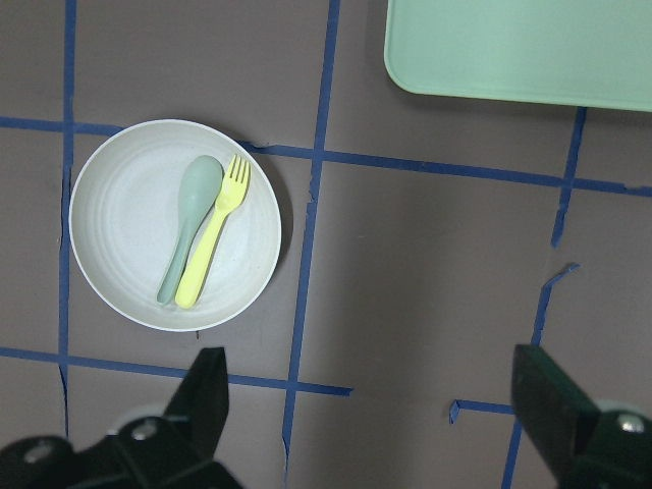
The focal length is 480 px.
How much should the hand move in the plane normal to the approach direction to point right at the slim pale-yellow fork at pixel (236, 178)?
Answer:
11cm to the left / 4cm up
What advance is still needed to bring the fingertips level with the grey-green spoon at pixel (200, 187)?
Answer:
30cm
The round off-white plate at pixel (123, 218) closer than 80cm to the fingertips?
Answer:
yes
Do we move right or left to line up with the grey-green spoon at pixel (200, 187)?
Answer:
left
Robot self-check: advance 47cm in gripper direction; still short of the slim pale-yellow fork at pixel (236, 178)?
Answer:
no
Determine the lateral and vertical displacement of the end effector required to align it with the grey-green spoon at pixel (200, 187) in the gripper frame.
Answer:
14cm to the left / 3cm up
